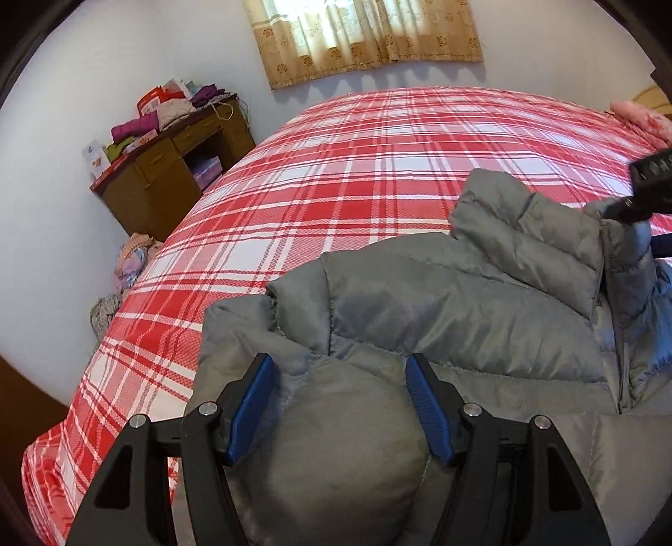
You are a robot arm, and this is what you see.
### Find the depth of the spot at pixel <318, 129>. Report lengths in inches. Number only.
19.4

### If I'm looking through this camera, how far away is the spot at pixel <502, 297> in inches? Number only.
4.5

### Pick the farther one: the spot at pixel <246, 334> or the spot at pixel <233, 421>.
spot at pixel <246, 334>

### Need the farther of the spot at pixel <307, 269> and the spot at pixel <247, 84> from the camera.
spot at pixel <247, 84>

